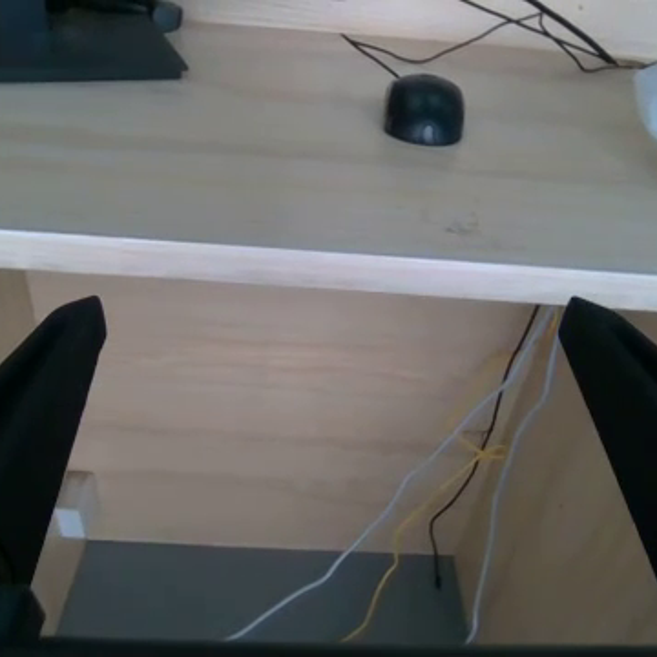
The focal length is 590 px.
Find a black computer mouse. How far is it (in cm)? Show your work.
Position in the image: (426, 99)
Edges: (385, 110), (462, 110)
Apparent size = 462 - 385 = 77 px
Actual size ≈ 4.7 cm
Depth = focal length × actual size / apparent size = 590 × 4.7 / 77 = 36.0 cm
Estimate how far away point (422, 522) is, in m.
1.073
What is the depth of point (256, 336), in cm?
84.6
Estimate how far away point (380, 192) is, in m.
0.307
